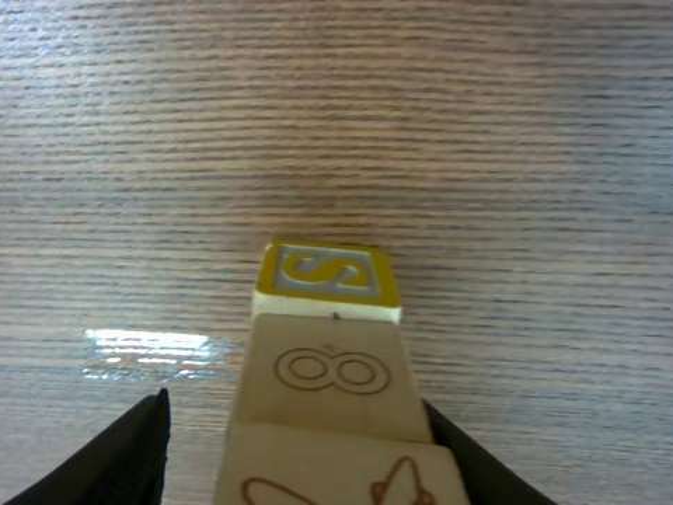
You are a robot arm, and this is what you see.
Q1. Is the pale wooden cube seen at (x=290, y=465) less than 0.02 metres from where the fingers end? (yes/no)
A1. no

